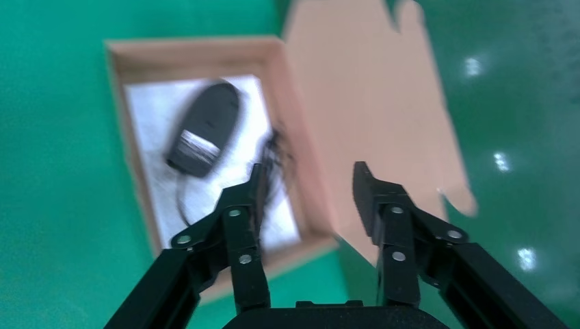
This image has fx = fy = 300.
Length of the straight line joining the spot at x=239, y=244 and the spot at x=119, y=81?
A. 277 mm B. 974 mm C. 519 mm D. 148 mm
A.
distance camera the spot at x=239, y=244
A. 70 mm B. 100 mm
B.
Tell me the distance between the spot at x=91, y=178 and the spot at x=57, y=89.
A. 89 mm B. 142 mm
A.
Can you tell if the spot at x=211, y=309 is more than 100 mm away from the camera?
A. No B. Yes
B.
